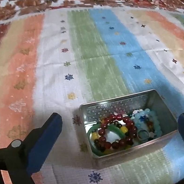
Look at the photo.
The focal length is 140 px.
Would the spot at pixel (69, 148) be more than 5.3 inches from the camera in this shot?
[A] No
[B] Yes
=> [B]
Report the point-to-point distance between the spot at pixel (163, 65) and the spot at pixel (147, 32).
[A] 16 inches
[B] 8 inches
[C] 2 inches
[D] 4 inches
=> [B]
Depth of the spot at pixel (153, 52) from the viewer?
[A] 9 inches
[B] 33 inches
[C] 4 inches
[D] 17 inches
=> [D]
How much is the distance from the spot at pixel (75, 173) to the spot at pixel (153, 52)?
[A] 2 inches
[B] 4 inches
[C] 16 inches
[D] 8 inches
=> [C]
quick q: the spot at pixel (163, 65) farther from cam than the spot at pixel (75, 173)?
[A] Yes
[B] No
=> [A]
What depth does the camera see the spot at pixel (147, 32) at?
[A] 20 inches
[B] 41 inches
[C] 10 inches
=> [A]
